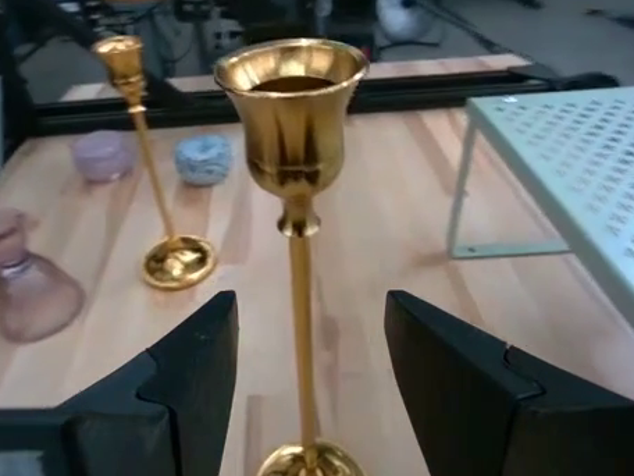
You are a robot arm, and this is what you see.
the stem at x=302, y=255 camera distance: 4.9 in
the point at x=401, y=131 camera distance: 22.7 in
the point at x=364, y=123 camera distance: 23.4 in
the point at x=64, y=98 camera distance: 25.6 in
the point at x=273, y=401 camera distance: 11.6 in
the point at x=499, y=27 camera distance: 142.0 in
